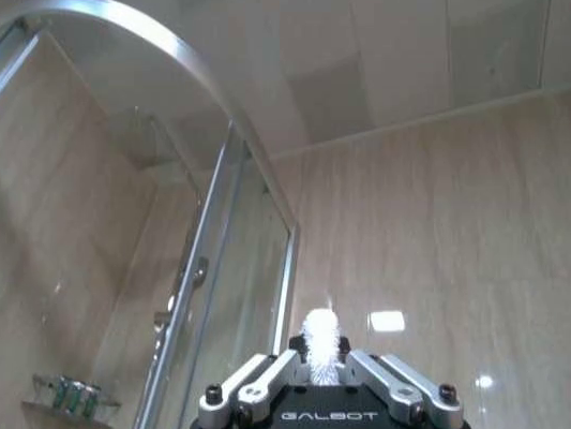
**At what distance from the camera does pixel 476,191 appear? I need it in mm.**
~1190 mm

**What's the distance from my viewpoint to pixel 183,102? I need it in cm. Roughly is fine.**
~156 cm

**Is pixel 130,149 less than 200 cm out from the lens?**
yes

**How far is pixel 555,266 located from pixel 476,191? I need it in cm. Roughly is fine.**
~30 cm

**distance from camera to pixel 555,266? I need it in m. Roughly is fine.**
~0.97 m

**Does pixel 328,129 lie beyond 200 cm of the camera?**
no

